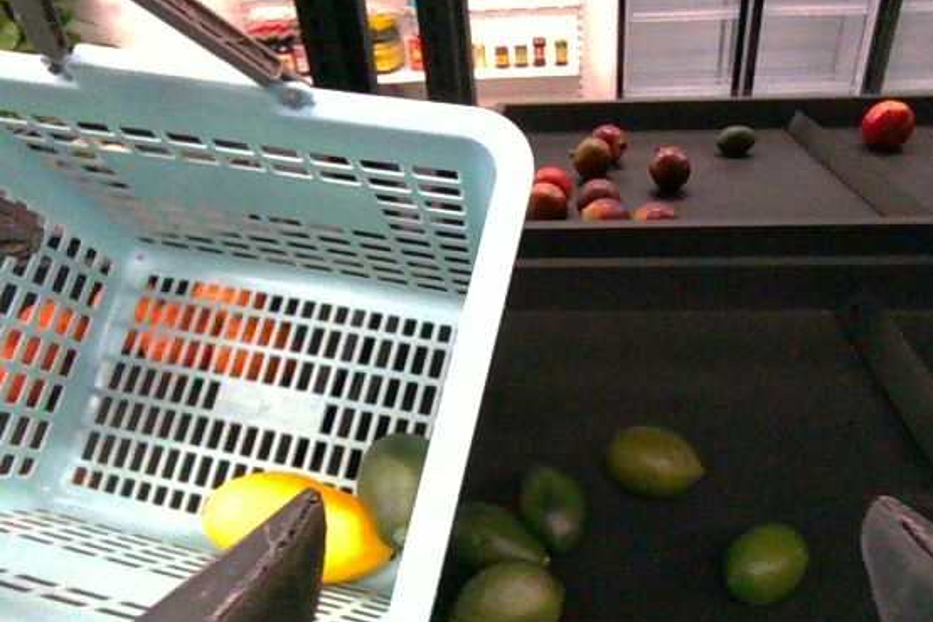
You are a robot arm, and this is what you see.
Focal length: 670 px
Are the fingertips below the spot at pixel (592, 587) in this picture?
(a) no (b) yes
a
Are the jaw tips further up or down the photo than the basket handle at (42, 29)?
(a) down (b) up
a
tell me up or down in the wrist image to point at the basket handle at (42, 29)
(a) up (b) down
a
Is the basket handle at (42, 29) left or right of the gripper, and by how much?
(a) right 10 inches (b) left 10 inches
b
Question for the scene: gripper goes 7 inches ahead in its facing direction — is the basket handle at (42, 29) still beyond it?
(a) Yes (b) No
a
